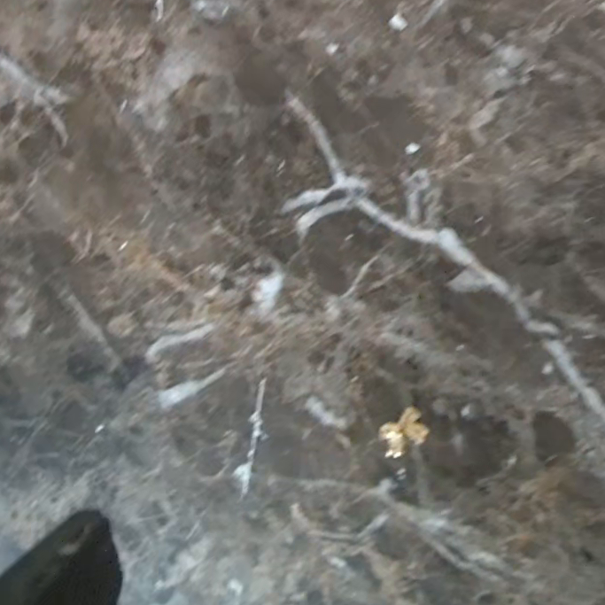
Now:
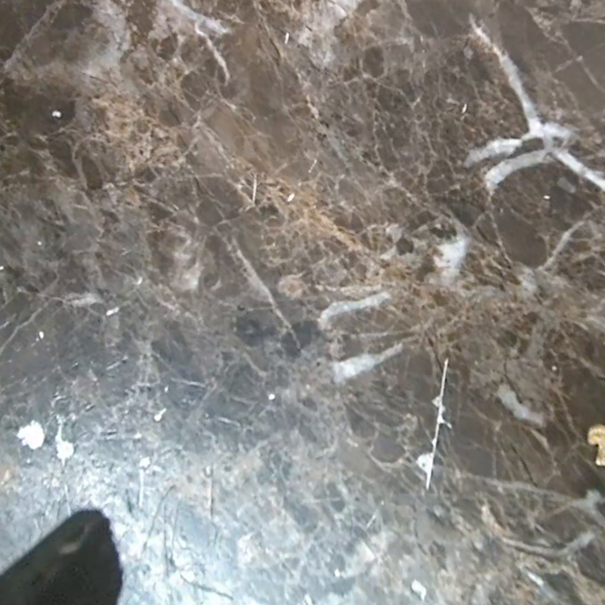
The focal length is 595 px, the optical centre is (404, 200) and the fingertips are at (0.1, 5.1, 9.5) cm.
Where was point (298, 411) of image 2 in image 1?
[124, 439]
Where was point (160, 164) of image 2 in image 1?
out of view
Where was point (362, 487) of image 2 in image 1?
[185, 502]
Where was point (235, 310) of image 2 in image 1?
[66, 351]
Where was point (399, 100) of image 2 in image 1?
[224, 159]
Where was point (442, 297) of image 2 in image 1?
[260, 325]
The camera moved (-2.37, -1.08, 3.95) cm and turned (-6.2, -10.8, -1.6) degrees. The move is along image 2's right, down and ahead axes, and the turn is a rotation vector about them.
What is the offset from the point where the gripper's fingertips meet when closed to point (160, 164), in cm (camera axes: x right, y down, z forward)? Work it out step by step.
Same point in image 1: out of view, so can't triangulate
Estimated depth ≈ 21.2 cm
Right of the camera = (x - centre x) · depth / focal length = (160 - 404) · 21.2 / 595 = -8.7 cm
Down from the camera = (y - centre y) · depth / focal length = (164 - 200) · 21.2 / 595 = -1.3 cm
From the fingertips = (right, down, depth) - fingertips = (-8.7, -1.3, 21.2) - (0.1, 5.1, 9.5) = (-8.8, -6.4, 11.7) cm
Would closing now pinch that exact spot? no
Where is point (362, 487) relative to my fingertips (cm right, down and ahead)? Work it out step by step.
Same point in image 1: (185, 502)
Lens distortion: small
Without the rotation = (185, 502) rotated by (6.2, 10.8, 1.6) degrees = (306, 409)
Shift in y = 409 - 487 = -78 px
Pixels from centre = 409 - 200 = 209 px
Depth = (focal length · move down - pixels from centre · move ahead) / shift = (595 · (-1.08) - 209 · 3.95) / (-78) = (-642.6 - 825.55) / (-78) = -1468.15 / (-78) = 18.8 cm
Right of the camera ≈ -1.3 cm
Down from the camera ≈ 8.5 cm
From the fingertips = (right, down, depth) - fingertips = (-1.3, 8.5, 18.8) - (0.1, 5.1, 9.5) = (-1.4, 3.4, 9.3) cm
Would closing now pinch that exact spot? no
